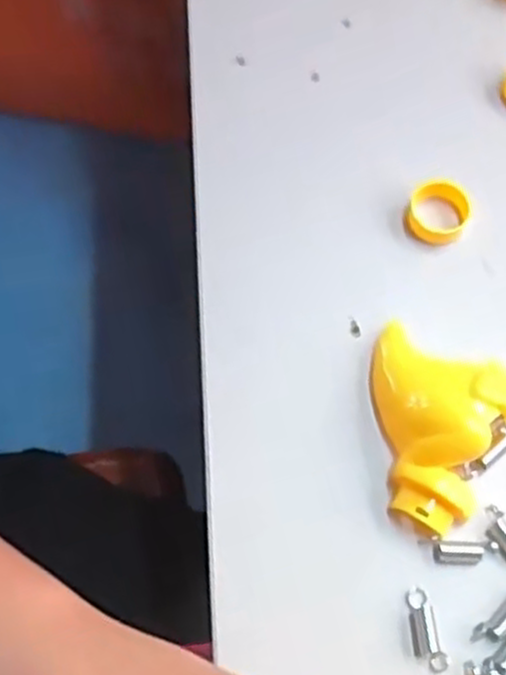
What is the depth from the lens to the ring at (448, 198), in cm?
32.5
